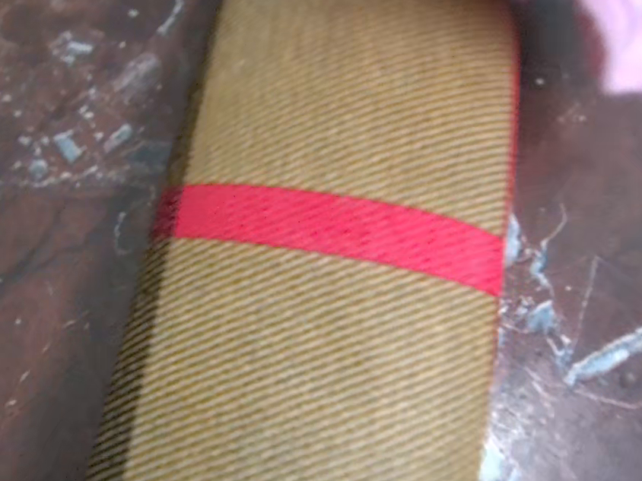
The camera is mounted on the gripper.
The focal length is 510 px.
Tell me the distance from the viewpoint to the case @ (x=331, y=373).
3.2 in
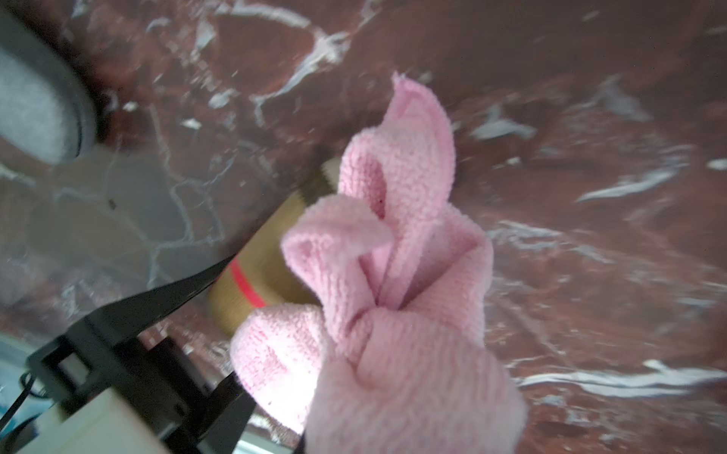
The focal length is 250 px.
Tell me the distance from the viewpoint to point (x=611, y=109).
4.2 in
